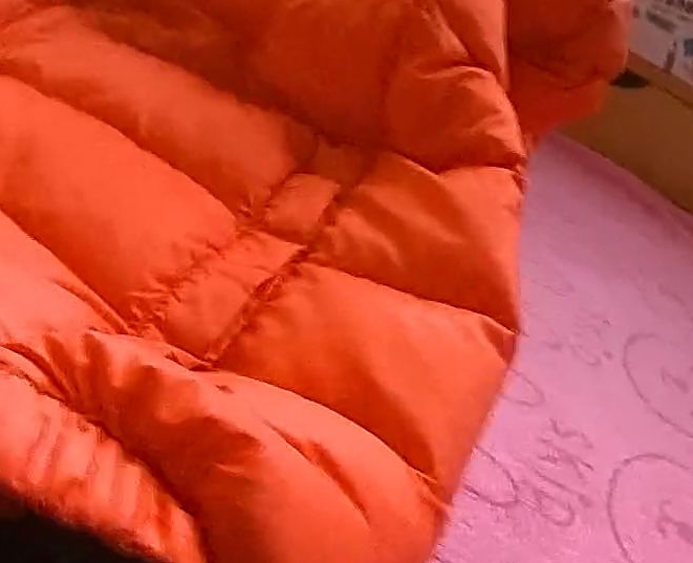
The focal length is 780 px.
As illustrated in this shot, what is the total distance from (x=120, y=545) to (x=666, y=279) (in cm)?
38.5

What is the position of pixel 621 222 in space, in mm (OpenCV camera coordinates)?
(168, -36, 458)

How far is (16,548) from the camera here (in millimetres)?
83

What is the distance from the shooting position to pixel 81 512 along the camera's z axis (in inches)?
3.23

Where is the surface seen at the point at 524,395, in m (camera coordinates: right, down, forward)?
(0.059, 0.038, 0.254)

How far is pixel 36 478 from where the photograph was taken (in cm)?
8.2

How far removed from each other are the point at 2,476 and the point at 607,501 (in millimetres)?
184

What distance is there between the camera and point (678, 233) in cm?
49.4

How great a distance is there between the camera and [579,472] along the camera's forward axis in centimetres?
22.6

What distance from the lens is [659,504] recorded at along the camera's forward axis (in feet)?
0.741

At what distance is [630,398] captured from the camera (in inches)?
10.96

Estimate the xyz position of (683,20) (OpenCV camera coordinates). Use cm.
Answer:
(23.3, -18.8, 49.4)

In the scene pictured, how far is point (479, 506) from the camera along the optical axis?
196mm

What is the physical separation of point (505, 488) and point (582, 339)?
118 millimetres

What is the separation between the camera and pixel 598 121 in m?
0.537
